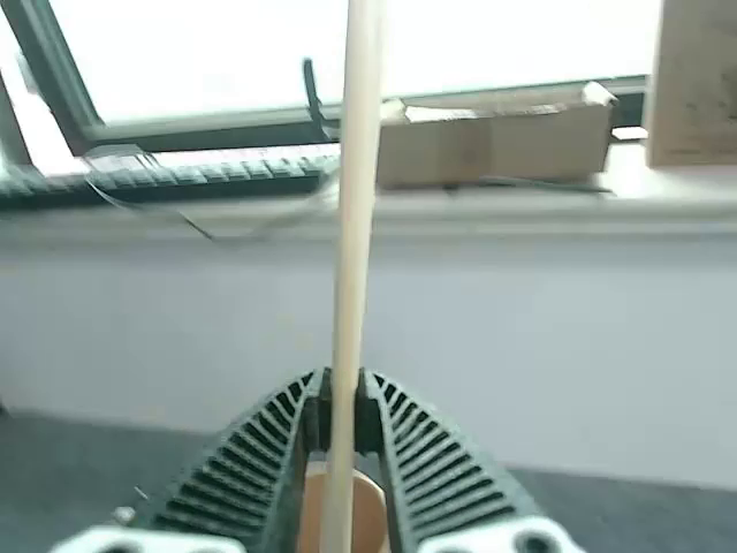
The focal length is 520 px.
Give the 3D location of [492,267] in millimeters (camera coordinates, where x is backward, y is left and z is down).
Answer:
(-437, -94, -8)

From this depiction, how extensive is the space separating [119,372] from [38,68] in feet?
1.445

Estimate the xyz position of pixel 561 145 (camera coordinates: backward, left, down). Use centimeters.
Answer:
(-40.8, -14.2, -10.3)

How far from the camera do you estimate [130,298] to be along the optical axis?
1.942ft

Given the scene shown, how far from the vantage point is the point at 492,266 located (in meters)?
0.436

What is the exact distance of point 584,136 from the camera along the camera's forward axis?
15.84 inches

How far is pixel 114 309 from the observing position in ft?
1.984

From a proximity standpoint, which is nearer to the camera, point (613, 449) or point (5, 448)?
point (613, 449)

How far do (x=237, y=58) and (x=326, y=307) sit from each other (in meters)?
0.380

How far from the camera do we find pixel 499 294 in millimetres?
444

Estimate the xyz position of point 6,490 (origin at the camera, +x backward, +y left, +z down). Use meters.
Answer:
(-0.577, 0.419, 0.239)

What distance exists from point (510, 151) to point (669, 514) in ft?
1.072

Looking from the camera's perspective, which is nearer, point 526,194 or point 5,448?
point 526,194

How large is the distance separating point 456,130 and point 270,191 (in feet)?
0.741

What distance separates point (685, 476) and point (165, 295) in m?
0.543

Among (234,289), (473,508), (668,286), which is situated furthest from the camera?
(234,289)

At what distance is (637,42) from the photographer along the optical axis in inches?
21.21

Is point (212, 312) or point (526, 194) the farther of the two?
point (212, 312)

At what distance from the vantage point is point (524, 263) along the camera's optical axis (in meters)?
0.427

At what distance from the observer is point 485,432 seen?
0.506 meters

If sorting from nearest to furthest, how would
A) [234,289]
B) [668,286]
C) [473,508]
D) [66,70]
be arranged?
1. [473,508]
2. [668,286]
3. [234,289]
4. [66,70]

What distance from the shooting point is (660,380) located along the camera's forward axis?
436 millimetres

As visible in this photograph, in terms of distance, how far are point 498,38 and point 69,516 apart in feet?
2.215
